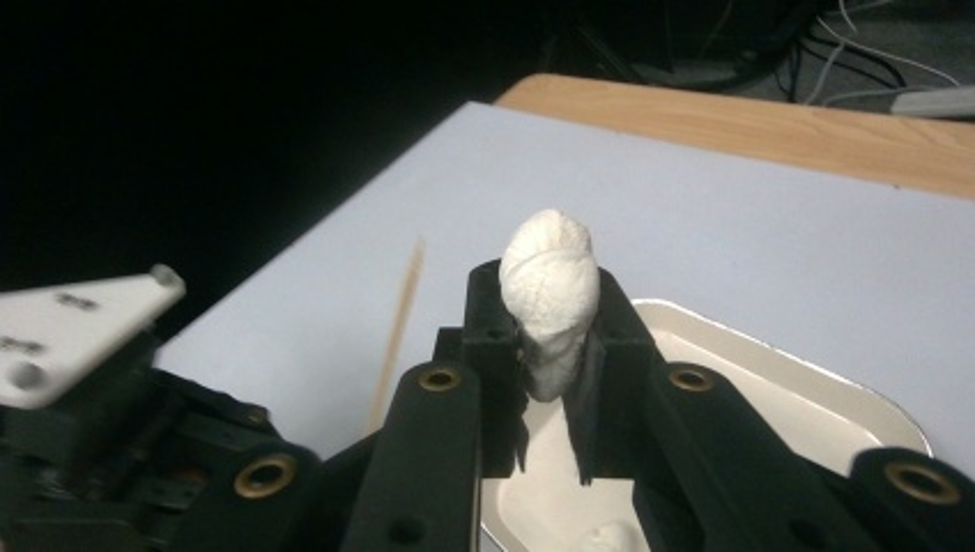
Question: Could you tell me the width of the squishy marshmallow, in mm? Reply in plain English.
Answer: The squishy marshmallow: about 16 millimetres.

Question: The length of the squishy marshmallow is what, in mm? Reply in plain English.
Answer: Around 35 millimetres long.

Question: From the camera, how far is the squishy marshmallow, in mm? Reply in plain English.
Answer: Approximately 81 millimetres.

